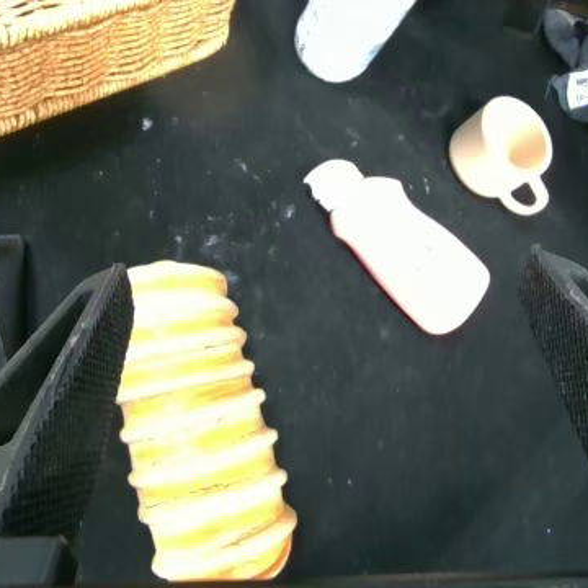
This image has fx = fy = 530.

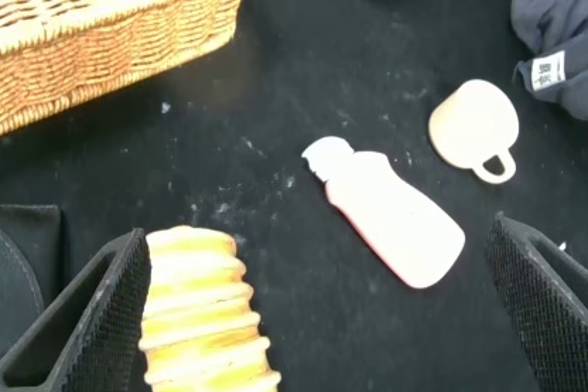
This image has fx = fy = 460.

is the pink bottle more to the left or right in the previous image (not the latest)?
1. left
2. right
2
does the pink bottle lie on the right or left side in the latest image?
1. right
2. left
1
